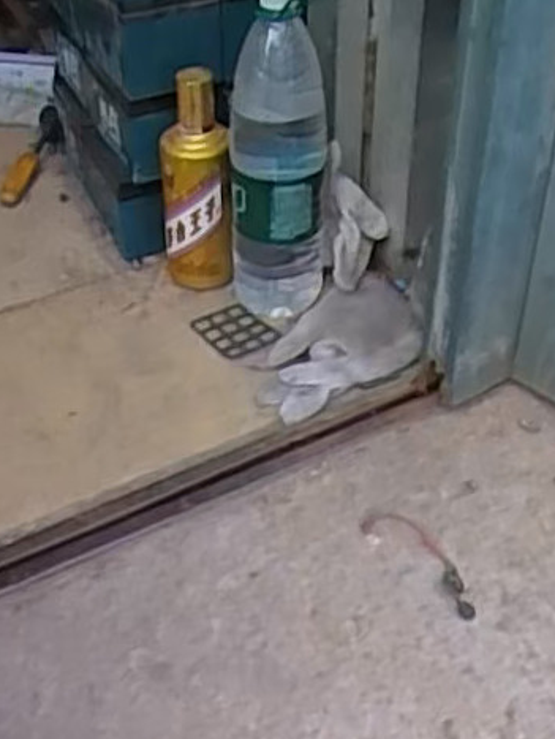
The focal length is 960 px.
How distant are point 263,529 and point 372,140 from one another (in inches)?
16.53

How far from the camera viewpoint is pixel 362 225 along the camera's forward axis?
970 millimetres

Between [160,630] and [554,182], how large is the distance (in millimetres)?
458

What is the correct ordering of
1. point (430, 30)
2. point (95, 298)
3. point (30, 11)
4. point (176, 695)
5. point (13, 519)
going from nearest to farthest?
point (176, 695) < point (13, 519) < point (430, 30) < point (95, 298) < point (30, 11)

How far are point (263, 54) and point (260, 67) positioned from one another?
0.051ft

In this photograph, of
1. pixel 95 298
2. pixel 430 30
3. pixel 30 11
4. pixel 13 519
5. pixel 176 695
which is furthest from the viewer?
pixel 30 11

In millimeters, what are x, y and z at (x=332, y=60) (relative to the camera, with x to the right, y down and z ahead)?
(55, -305, 944)

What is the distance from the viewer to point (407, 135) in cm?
94.5

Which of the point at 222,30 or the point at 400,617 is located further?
the point at 222,30

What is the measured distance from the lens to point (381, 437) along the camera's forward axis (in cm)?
85.1

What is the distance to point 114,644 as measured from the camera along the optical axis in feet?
2.326

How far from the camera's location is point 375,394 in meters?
0.882

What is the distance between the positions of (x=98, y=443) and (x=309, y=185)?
29.8 cm

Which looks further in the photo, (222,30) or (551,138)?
(222,30)

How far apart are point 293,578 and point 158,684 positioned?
0.129 meters

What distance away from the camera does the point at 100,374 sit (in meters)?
0.912

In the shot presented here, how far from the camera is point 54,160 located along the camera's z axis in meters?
1.226

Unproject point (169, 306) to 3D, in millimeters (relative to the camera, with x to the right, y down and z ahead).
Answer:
(-111, -65, 988)

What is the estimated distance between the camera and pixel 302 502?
79.9 centimetres

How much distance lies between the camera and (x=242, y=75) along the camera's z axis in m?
0.872

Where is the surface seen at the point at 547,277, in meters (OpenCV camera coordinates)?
(0.224, -0.077, 0.821)

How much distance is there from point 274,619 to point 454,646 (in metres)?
0.132

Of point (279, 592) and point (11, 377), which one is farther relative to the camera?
point (11, 377)
